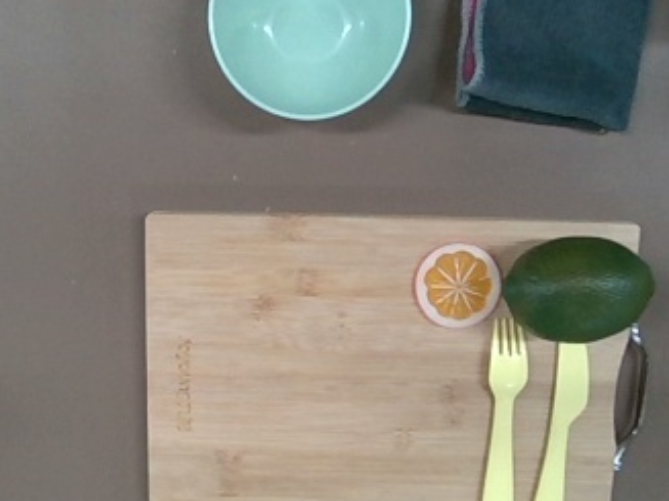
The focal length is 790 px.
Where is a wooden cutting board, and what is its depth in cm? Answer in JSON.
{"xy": [316, 416], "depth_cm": 56.2}
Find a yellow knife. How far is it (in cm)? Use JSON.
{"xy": [569, 371], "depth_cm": 54.3}
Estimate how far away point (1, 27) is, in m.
0.535
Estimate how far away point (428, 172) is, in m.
0.538
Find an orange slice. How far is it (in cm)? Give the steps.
Pixel: (457, 283)
Edges: (458, 244), (458, 326)
Apparent size = 326 - 244 = 82 px
Physical size ~ 5.6 cm
Depth = focal length * physical size / apparent size = 790 * 5.6 / 82 = 54.0 cm
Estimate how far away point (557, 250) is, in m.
0.488
